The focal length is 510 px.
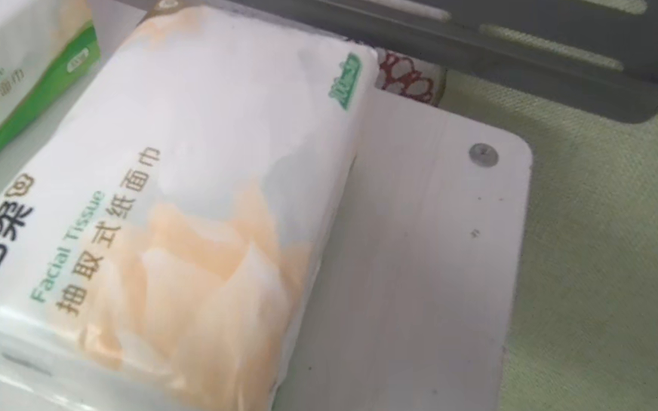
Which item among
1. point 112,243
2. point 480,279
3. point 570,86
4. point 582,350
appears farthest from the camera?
point 582,350

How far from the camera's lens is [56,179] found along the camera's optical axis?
124 mm

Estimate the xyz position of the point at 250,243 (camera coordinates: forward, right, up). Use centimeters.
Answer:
(12.4, -2.0, -0.9)

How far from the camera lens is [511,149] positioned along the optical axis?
0.251m

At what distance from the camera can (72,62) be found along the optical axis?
0.707 ft

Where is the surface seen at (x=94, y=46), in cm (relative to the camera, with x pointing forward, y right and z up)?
(22.7, -11.4, 7.3)

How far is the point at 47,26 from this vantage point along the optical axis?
19.2 centimetres

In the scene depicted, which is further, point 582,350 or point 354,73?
point 582,350

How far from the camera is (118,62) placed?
15.8cm

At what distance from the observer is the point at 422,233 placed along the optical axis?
0.214 m

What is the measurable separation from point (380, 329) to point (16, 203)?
0.413ft

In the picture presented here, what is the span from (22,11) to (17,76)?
24 mm

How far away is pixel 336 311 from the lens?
7.36 inches

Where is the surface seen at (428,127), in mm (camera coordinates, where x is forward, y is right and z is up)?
(251, 43, 34)

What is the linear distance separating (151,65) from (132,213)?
2.27 inches

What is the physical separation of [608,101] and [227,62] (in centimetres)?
22.6

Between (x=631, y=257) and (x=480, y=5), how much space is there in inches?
6.69

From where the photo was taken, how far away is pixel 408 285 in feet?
0.654

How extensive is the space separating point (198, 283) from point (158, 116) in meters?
0.054

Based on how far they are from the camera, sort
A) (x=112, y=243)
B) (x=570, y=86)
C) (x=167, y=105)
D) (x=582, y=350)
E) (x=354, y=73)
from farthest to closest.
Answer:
(x=582, y=350)
(x=570, y=86)
(x=354, y=73)
(x=167, y=105)
(x=112, y=243)

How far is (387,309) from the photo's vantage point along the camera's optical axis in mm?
191

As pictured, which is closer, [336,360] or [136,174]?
[136,174]

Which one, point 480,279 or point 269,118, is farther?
point 480,279
